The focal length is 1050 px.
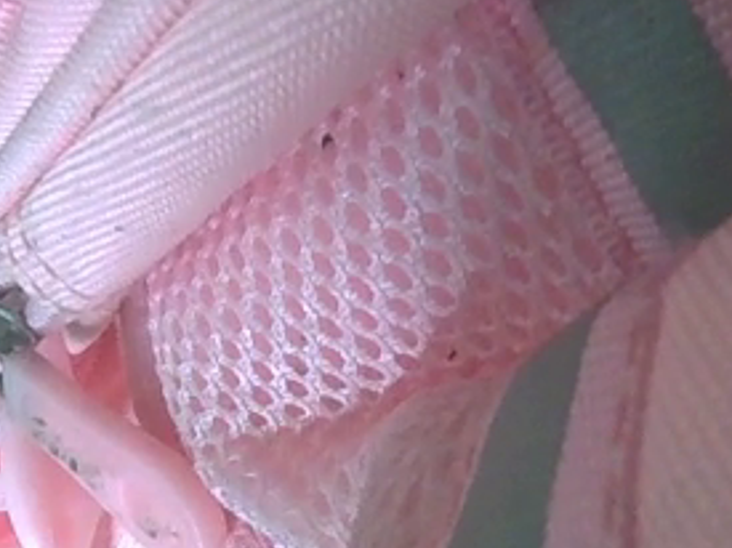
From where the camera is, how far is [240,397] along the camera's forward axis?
121 mm

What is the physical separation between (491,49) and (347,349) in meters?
0.036

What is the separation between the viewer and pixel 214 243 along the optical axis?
118mm

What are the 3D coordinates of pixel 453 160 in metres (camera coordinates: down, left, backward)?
(-0.011, -0.009, -0.101)

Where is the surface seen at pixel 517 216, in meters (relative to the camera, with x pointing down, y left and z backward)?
(-0.006, -0.015, -0.101)

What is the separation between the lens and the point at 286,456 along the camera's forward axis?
119mm

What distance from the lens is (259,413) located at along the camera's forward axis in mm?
120

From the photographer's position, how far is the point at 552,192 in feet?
0.325

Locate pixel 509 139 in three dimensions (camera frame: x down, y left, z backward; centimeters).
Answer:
(-1.3, -1.4, -9.9)

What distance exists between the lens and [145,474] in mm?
134

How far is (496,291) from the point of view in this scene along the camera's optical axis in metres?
0.103

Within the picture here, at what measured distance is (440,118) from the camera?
0.100m

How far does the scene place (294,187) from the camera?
0.110m
